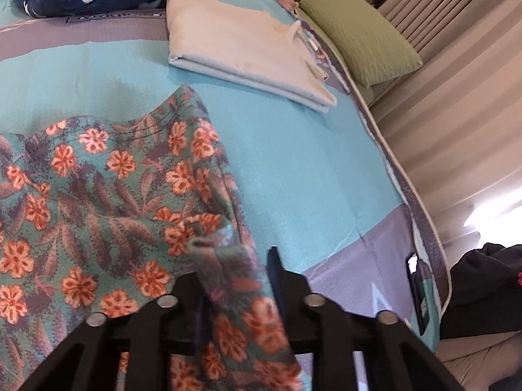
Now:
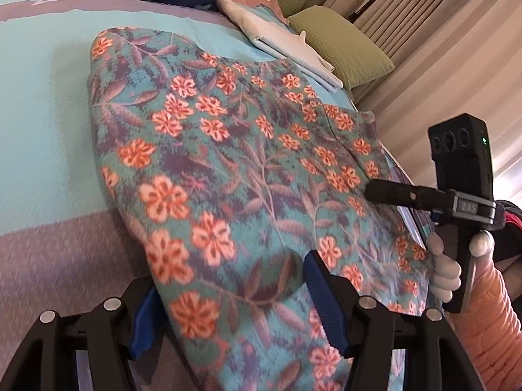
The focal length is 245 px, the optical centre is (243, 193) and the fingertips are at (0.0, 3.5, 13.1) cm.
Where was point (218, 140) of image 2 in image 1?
[12, 321]
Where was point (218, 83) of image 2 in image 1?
[28, 213]
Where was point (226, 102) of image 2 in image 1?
[37, 246]
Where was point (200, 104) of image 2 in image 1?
[4, 260]
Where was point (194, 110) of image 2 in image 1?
out of view
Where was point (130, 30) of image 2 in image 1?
out of view
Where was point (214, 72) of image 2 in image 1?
[21, 198]
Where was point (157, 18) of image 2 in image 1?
[40, 61]
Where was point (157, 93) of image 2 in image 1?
out of view
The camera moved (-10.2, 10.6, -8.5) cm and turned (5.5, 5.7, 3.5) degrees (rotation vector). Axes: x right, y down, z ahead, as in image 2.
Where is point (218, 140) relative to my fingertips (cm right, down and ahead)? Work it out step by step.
In image 1: (12, 321)
Lens distortion: too large to triangulate
Estimated depth ≈ 13.1 cm
Right of the camera = (x - centre x) * depth / focal length = (218 - 243) * 13.1 / 245 = -1.3 cm
Down from the camera = (y - centre y) * depth / focal length = (140 - 193) * 13.1 / 245 = -2.8 cm
Offset = (right, down, depth) - fingertips = (-1.3, -2.8, 13.1) - (0.0, 3.5, 13.1) = (-1.3, -6.3, 0.0) cm
Between the fingers? no
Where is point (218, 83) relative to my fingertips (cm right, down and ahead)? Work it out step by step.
In image 1: (28, 213)
Lens distortion: too large to triangulate
Estimated depth ≈ 16.0 cm
Right of the camera ≈ -1.7 cm
Down from the camera ≈ -7.8 cm
Offset = (right, down, depth) - fingertips = (-1.7, -7.8, 16.0) - (0.0, 3.5, 13.1) = (-1.7, -11.3, 2.9) cm
Between the fingers? no
